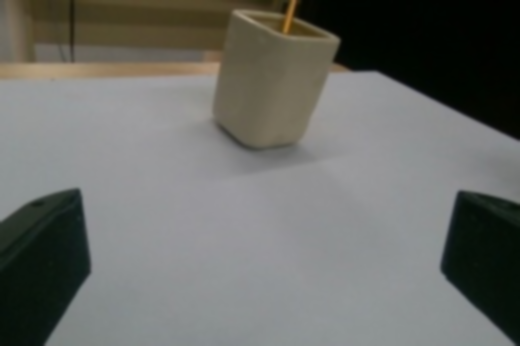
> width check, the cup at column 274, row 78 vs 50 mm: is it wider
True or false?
True
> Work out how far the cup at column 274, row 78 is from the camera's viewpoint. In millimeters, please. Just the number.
299
